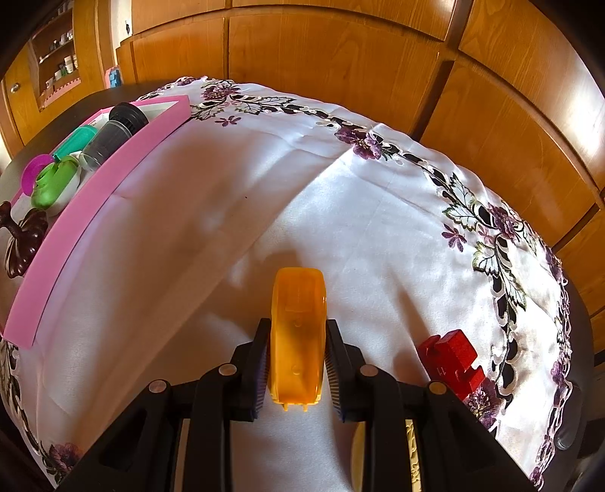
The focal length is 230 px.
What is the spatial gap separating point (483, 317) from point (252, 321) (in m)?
0.18

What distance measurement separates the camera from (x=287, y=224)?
6.04 inches

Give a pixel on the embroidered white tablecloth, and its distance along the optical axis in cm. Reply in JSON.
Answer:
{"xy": [340, 211], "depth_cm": 16.6}

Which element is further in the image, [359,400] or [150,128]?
[150,128]

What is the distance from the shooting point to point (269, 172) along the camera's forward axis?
0.584ft

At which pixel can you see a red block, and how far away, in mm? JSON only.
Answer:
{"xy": [452, 358], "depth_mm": 98}

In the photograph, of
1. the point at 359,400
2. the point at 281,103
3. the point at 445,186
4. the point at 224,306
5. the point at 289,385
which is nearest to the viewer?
the point at 359,400

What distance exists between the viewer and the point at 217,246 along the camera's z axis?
138 millimetres

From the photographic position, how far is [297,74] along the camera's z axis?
298mm

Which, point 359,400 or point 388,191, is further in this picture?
point 388,191

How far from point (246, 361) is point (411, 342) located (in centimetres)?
10.0

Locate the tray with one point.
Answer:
(87, 211)

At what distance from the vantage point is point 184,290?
0.12 metres

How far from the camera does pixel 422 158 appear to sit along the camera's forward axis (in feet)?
0.76

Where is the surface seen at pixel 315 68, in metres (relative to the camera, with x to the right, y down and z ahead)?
(0.030, -0.317, 0.277)

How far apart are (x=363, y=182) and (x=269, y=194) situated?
0.08 meters

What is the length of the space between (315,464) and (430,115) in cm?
41.6

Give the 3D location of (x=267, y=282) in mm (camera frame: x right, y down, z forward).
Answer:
(-17, 10, 132)

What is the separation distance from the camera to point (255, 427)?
0.09 metres

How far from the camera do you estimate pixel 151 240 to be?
0.435 ft
